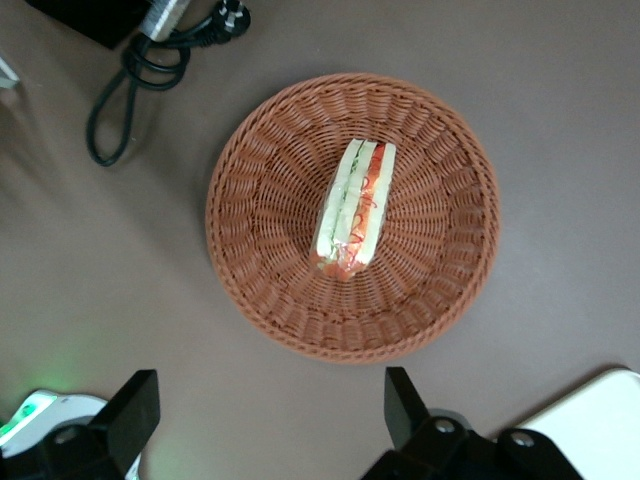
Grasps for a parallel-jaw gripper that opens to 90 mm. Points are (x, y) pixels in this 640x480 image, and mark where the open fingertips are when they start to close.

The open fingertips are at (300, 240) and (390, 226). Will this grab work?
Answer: Yes

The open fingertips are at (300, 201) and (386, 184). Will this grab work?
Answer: No

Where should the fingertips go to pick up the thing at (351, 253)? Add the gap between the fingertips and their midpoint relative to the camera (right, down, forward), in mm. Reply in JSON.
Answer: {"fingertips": [[312, 214], [380, 246]], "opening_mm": 66, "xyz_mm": [21, -13, 344]}

